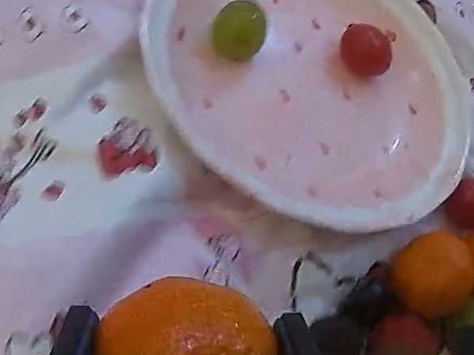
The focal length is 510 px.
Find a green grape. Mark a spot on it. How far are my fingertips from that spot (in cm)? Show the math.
Where the fingertips would meet: at (182, 327), depth ≈ 13.1 cm
Green grape: at (242, 22), depth ≈ 25.5 cm
Forward = object depth - fingertip depth = 25.5 - 13.1 = 12.4 cm
Right of the fingertips ≈ 3.1 cm
Down from the fingertips ≈ -12.6 cm
Total distance = √(forward² + right² + down²) = √(12.4² + 3.1² + (-12.6)²) = 17.9 cm
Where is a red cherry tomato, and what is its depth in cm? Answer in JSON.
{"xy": [365, 48], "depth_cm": 27.6}
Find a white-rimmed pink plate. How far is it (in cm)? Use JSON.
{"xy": [333, 148], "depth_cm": 26.7}
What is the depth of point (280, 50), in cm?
28.5
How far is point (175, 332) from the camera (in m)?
0.10
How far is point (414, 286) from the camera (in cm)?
21.7
